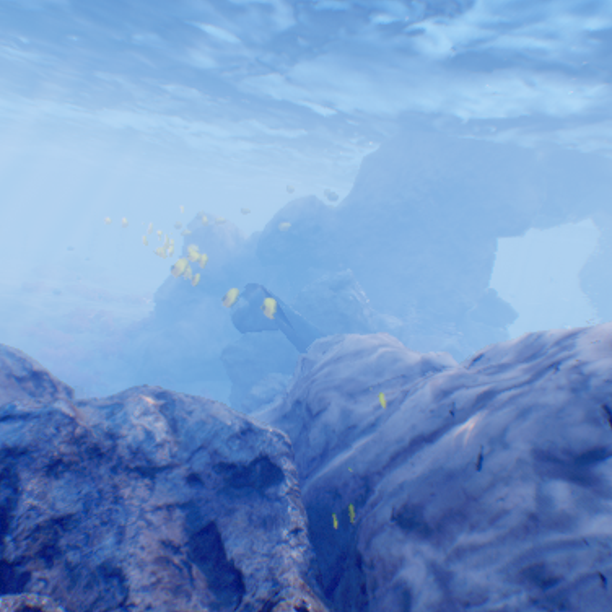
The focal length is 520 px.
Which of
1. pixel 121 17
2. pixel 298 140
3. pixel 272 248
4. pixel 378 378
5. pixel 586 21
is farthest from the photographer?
pixel 298 140

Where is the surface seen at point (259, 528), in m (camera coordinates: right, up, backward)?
(-0.51, -2.43, -5.76)

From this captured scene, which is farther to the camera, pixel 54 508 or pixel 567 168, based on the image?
pixel 567 168

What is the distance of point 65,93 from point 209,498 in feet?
104

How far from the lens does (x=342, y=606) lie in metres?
5.09

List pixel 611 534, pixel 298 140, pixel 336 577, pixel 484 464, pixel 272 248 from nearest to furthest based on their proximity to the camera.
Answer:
pixel 611 534 < pixel 484 464 < pixel 336 577 < pixel 272 248 < pixel 298 140

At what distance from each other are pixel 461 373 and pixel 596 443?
2525 millimetres

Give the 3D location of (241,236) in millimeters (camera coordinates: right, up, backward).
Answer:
(-3725, 4002, -29789)

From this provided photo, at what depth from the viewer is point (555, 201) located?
28.8 metres

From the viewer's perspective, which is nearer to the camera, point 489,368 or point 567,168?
point 489,368

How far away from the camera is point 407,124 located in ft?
85.1

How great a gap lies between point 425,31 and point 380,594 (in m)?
15.4

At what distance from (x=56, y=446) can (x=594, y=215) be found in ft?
118

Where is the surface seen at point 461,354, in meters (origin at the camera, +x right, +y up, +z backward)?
(6.78, -2.08, -23.06)

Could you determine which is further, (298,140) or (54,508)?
(298,140)

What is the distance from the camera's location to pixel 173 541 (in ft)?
18.0

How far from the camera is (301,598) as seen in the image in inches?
162

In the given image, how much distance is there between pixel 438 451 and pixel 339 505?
1589 millimetres

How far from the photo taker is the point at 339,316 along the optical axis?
69.8ft

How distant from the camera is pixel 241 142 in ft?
124

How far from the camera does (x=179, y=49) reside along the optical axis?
20.0 metres

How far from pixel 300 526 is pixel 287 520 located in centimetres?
16

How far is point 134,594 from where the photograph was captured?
15.3ft
